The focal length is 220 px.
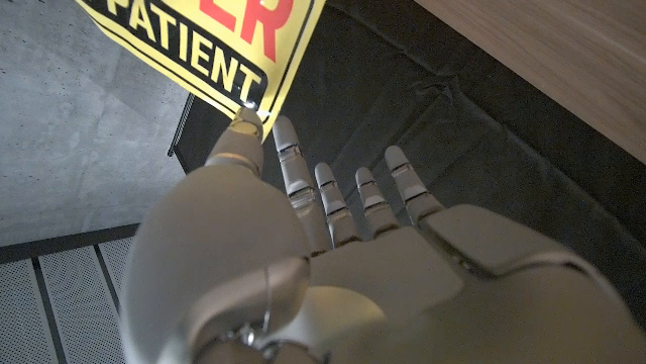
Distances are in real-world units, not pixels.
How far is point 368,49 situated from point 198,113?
71.5cm

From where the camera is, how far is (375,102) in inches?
20.05

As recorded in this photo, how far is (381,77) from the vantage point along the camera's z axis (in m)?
0.503

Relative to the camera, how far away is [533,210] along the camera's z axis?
37.9 cm

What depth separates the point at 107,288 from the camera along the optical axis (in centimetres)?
106.6

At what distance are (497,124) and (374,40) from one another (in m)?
0.298

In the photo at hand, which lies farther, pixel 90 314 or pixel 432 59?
pixel 90 314

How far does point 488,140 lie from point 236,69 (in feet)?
1.472

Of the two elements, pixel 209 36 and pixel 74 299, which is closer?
pixel 209 36

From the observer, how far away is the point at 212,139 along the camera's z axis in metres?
0.856

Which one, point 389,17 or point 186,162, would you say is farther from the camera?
point 186,162

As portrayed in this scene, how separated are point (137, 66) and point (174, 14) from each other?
3.090ft

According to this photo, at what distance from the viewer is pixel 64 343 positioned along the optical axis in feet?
2.872

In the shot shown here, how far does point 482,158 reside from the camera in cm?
41.1

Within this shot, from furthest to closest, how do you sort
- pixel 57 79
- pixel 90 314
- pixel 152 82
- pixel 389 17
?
pixel 90 314, pixel 152 82, pixel 57 79, pixel 389 17

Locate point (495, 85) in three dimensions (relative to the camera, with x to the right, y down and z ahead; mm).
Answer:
(315, -167, 400)

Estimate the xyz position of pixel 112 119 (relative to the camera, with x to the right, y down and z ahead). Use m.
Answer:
(-0.800, -0.243, 0.874)

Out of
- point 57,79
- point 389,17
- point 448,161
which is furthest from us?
point 57,79

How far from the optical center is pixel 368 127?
20.45 inches

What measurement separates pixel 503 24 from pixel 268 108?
38.4 centimetres

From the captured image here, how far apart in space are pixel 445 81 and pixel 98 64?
1.030m

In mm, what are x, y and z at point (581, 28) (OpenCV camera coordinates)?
(282, -156, 240)

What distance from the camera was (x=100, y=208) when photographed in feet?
3.667
